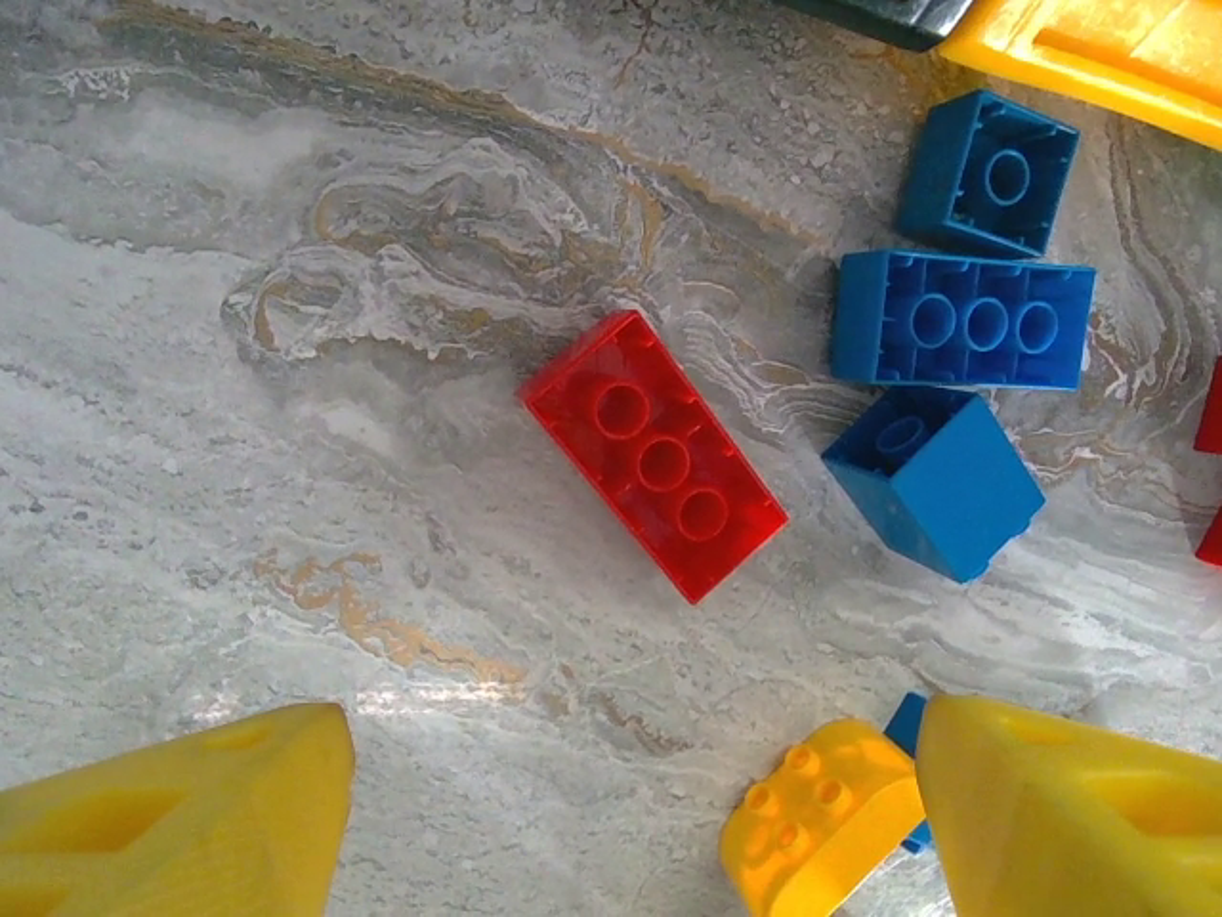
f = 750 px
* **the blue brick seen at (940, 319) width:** 3.0 cm
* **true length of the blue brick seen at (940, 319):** 6.7 cm
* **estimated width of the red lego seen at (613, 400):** 3.1 cm
